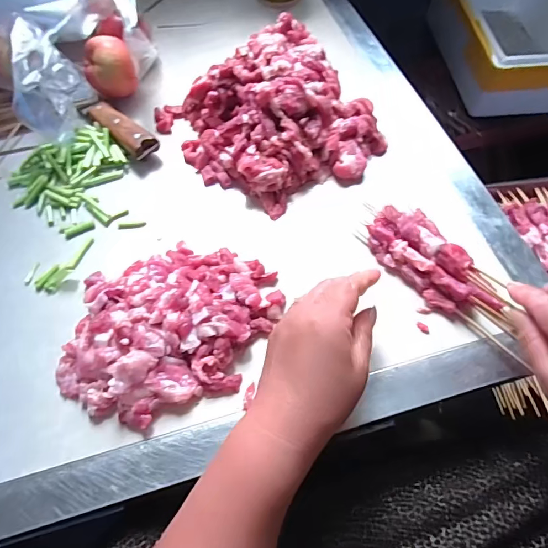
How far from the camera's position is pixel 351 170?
455 millimetres

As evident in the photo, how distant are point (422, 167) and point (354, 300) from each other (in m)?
0.270

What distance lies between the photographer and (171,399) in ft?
1.098

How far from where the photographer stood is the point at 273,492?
253mm

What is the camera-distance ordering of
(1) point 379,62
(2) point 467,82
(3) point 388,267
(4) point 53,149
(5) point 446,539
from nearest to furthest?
(5) point 446,539
(3) point 388,267
(4) point 53,149
(1) point 379,62
(2) point 467,82

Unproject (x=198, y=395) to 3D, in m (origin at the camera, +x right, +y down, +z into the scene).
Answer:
(-0.062, 0.100, 0.343)

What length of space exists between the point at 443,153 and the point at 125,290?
0.387 meters

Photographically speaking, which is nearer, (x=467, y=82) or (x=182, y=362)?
(x=182, y=362)

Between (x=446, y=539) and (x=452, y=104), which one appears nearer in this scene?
(x=446, y=539)

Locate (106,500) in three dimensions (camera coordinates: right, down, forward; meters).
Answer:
(-0.123, 0.166, 0.306)

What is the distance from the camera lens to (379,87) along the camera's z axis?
0.561 meters

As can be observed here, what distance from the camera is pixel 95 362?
334 millimetres

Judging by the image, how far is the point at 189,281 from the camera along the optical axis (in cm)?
36.9

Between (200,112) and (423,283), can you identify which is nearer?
(423,283)

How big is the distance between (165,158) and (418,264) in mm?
309

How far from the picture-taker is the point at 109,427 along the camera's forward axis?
33.5 cm

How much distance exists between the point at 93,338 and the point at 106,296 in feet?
0.130

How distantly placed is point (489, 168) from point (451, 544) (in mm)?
917

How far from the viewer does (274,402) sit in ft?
0.896

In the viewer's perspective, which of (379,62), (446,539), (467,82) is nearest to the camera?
(446,539)

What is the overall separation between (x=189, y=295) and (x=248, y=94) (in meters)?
0.238

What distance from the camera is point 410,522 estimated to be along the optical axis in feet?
1.112

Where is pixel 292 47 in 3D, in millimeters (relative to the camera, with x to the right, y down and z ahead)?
(23, -282, 519)
